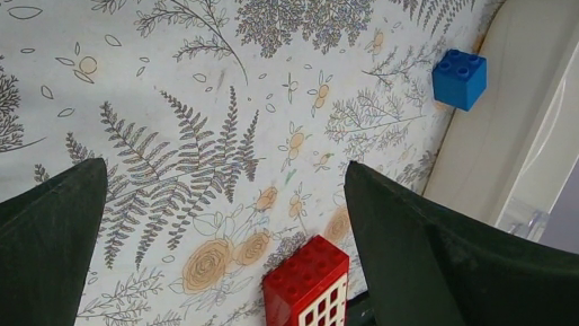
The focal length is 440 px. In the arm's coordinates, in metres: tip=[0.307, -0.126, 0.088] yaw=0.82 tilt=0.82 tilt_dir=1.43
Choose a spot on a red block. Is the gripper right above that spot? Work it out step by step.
Red block: pixel (304, 291)
Where the gripper would land: (123, 107)
Offset right in the image ≈ 0.112 m
Offset up in the image ≈ -0.169 m
Image right, in the arm's axes = (cos(yaw), sin(yaw)) = (cos(0.82), sin(0.82)) = (0.682, 0.731)
Image up, in the arm's axes = (-sin(yaw), cos(yaw)) = (-0.731, 0.682)
Move = offset right × image right + offset up × image up = 0.112 × (0.682, 0.731) + (-0.169) × (-0.731, 0.682) = (0.200, -0.033) m
Target = tip + move = (0.307, -0.126) + (0.200, -0.033) = (0.507, -0.159) m
Length of the move = √(0.200² + (-0.033)²) = 0.203 m
Lined up (within 0.02 m)? 0.203 ≥ 0.02, so no
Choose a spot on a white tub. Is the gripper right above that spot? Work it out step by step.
White tub: pixel (510, 152)
Where the gripper would land: (123, 107)
Offset right in the image ≈ 0.332 m
Offset up in the image ≈ -0.116 m
Image right, in the arm's axes = (cos(yaw), sin(yaw)) = (cos(0.82), sin(0.82)) = (0.682, 0.731)
Image up, in the arm's axes = (-sin(yaw), cos(yaw)) = (-0.731, 0.682)
Move = offset right × image right + offset up × image up = 0.332 × (0.682, 0.731) + (-0.116) × (-0.731, 0.682) = (0.311, 0.164) m
Target = tip + move = (0.307, -0.126) + (0.311, 0.164) = (0.618, 0.038) m
Length of the move = √(0.311² + 0.164²) = 0.352 m
Lined up (within 0.02 m)? 0.352 ≥ 0.02, so no
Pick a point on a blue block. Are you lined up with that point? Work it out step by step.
Blue block: pixel (460, 73)
Where the gripper would land: (123, 107)
Offset right in the image ≈ 0.294 m
Offset up in the image ≈ -0.044 m (measured parallel to the ground, though from here the point appears above the landing spot)
Image right, in the arm's axes = (cos(yaw), sin(yaw)) = (cos(0.82), sin(0.82)) = (0.682, 0.731)
Image up, in the arm's axes = (-sin(yaw), cos(yaw)) = (-0.731, 0.682)
Move = offset right × image right + offset up × image up = 0.294 × (0.682, 0.731) + (-0.044) × (-0.731, 0.682) = (0.233, 0.185) m
Target = tip + move = (0.307, -0.126) + (0.233, 0.185) = (0.540, 0.059) m
Length of the move = √(0.233² + 0.185²) = 0.298 m
Lined up (within 0.02 m)? 0.298 ≥ 0.02, so no
